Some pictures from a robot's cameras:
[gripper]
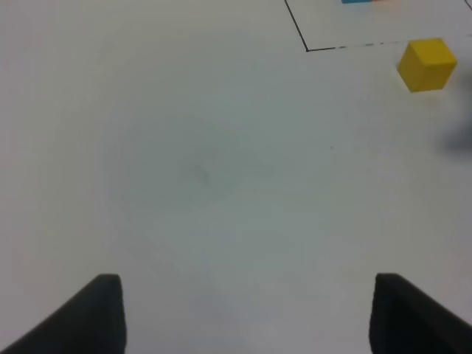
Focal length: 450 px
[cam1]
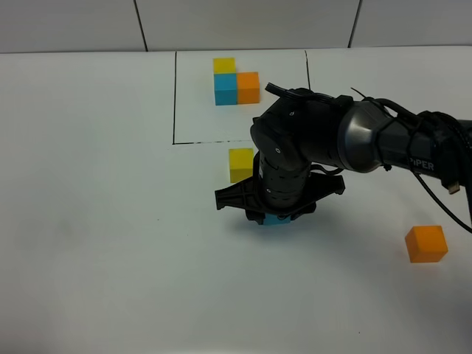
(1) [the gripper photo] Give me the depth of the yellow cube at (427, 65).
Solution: 17.7 inches
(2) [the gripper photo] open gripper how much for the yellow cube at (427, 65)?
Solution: 2.4 inches
